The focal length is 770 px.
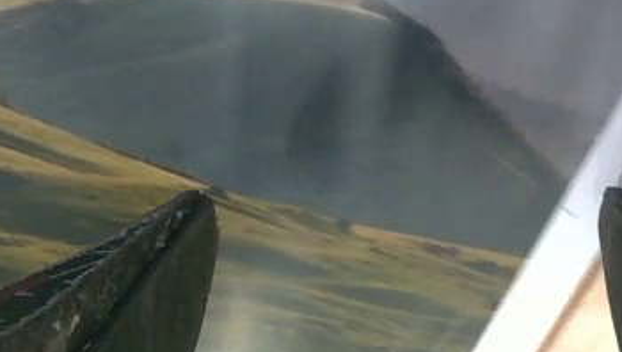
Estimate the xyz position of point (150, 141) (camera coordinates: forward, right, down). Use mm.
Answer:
(186, -37, -8)

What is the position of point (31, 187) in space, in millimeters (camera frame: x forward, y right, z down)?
(208, -70, 2)

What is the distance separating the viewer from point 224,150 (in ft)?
0.591

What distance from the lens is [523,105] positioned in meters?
0.149

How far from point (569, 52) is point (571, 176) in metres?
0.028

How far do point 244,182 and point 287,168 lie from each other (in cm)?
1.2

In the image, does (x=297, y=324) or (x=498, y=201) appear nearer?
(x=498, y=201)

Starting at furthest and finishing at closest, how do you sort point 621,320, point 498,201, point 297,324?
point 297,324 → point 498,201 → point 621,320

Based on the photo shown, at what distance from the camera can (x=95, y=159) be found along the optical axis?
0.195 m

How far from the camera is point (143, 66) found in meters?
0.176

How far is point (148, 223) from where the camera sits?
12.7 centimetres

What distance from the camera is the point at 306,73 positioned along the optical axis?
162 mm

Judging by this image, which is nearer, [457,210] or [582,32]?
[582,32]

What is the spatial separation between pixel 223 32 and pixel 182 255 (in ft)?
0.178

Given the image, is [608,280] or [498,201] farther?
[498,201]

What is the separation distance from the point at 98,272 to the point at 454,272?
0.094 metres

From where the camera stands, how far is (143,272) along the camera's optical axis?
0.115m

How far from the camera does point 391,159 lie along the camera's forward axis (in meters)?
0.166

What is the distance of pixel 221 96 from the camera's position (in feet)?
0.567

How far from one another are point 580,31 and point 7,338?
4.15 inches

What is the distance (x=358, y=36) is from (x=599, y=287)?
3.09 inches

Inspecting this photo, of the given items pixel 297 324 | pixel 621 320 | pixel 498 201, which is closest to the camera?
pixel 621 320

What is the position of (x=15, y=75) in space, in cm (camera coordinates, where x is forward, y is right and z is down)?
(19.0, -6.8, -2.4)
